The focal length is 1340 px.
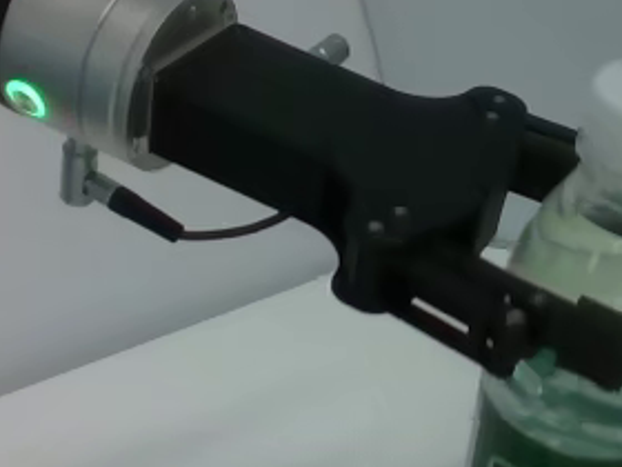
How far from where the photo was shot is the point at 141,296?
899 mm

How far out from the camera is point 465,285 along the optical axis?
32.2cm

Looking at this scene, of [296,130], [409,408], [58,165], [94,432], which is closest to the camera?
[296,130]

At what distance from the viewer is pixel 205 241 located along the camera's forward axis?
0.91 m

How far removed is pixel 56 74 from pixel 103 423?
401 mm

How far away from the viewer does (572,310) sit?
31.7 centimetres

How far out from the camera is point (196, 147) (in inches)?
14.05

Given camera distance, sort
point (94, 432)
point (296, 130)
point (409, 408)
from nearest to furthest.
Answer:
1. point (296, 130)
2. point (409, 408)
3. point (94, 432)

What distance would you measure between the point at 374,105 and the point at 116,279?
0.56 metres

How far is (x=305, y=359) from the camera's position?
2.472 feet

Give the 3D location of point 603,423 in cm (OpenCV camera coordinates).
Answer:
(7.5, 4.9, 34.1)

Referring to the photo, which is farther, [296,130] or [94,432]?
[94,432]

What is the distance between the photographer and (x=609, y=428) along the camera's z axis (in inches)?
13.44

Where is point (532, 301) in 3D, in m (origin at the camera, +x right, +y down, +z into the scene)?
(0.053, 0.016, 0.318)

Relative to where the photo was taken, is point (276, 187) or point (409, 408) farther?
point (409, 408)

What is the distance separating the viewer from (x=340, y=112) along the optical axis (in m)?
0.35

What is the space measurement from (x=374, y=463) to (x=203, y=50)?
0.27 metres

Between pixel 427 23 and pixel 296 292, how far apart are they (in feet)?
0.65

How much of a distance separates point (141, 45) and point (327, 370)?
1.303ft

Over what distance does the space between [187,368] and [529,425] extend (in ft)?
1.53

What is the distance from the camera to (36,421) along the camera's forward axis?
0.77 m

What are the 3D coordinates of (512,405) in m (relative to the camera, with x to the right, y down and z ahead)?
(0.053, 0.046, 0.352)

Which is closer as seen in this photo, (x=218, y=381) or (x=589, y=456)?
(x=589, y=456)
